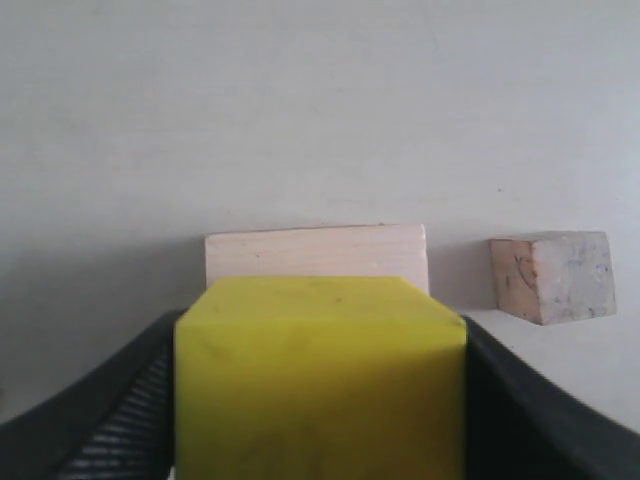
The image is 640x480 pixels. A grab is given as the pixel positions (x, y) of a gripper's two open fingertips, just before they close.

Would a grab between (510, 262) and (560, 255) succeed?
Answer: No

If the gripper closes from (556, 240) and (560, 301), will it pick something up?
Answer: No

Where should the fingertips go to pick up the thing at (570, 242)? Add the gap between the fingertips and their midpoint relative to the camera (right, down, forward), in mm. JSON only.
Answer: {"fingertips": [[510, 198], [565, 343]], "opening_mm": 81, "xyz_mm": [115, 28, 259]}

